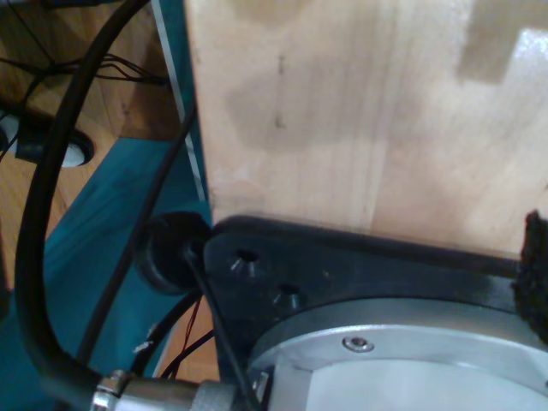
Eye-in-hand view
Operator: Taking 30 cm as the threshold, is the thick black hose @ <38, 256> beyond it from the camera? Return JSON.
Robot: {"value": false}
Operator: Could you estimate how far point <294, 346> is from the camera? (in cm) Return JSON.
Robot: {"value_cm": 14.9}
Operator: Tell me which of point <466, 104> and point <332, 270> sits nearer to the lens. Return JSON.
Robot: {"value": "point <466, 104>"}
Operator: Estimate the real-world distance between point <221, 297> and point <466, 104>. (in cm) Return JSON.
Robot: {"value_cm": 8.7}
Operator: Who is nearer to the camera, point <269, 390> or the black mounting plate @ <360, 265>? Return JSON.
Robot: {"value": "black mounting plate @ <360, 265>"}
